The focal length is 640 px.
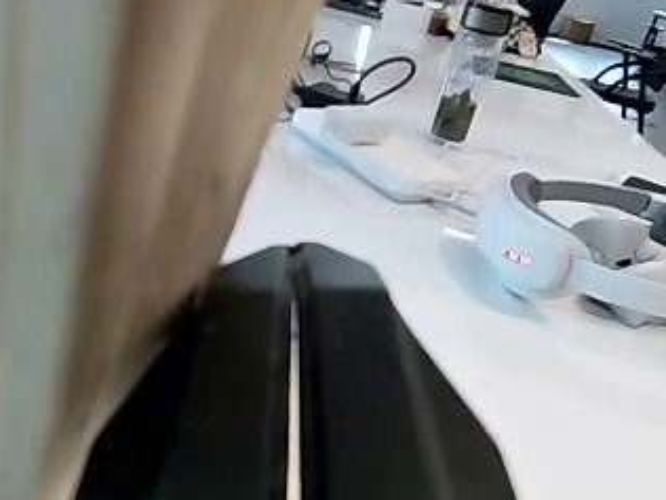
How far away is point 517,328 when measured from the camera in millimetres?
480

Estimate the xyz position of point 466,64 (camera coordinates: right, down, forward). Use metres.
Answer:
(0.171, -0.240, 0.843)

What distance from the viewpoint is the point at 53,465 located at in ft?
0.218

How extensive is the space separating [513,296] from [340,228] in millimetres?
154

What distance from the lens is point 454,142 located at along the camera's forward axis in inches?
34.96

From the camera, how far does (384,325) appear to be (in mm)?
76

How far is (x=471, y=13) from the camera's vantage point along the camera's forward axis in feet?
2.659

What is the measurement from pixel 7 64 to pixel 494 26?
0.844 meters

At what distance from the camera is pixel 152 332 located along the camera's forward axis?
71mm

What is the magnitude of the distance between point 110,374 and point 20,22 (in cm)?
3.6

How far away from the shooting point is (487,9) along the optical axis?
80.9 cm

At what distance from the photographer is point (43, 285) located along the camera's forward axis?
0.190ft

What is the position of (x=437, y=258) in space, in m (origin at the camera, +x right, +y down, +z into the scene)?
(0.089, 0.007, 0.561)

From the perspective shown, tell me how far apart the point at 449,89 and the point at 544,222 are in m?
0.415

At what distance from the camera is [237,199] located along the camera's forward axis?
0.084m

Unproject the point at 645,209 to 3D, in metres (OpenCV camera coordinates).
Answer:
(0.289, -0.037, 0.624)

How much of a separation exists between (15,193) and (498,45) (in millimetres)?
853
